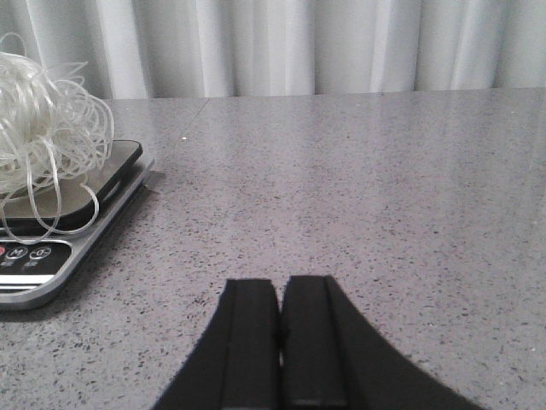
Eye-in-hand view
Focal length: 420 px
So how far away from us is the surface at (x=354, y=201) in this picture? Maybe 34.4 centimetres.
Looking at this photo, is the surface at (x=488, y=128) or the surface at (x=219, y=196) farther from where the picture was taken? Probably the surface at (x=488, y=128).
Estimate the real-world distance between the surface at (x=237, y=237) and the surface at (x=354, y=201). 10.5 centimetres or so.
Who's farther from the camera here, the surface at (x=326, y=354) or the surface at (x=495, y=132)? I'd go with the surface at (x=495, y=132).
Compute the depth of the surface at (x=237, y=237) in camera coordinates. Depth: 30.2 centimetres.
